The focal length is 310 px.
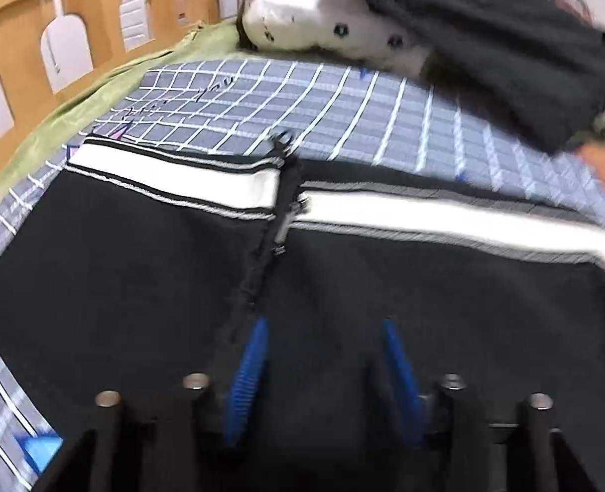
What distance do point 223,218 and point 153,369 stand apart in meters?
0.111

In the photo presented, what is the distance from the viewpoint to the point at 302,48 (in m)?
0.510

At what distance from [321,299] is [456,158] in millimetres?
236

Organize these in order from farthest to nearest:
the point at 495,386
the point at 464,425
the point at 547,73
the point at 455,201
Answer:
the point at 547,73 → the point at 455,201 → the point at 495,386 → the point at 464,425

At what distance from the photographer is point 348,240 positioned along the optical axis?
20.1 centimetres

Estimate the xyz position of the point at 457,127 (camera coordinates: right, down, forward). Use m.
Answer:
(0.198, -0.154, 0.339)

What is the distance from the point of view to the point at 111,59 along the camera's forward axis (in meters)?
0.553

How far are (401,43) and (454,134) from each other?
0.229 metres

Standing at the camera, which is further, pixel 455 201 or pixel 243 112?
pixel 243 112

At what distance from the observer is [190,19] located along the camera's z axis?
2.612 feet

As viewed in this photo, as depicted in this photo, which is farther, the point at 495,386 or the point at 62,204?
the point at 62,204

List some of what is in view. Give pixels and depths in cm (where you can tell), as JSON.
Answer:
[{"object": "black garment", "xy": [493, 30], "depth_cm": 28.4}, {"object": "pants", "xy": [468, 304], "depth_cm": 16.2}, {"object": "white waistband", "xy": [418, 216], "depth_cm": 20.6}, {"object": "wooden bed rail", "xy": [45, 5]}]

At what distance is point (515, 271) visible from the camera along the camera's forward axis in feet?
0.557

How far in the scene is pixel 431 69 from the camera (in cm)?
41.9

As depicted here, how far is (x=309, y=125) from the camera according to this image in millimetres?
336

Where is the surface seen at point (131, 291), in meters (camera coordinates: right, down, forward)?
(-0.101, 0.026, 0.160)

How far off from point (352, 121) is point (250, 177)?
0.189 meters

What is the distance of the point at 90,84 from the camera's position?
1.689ft
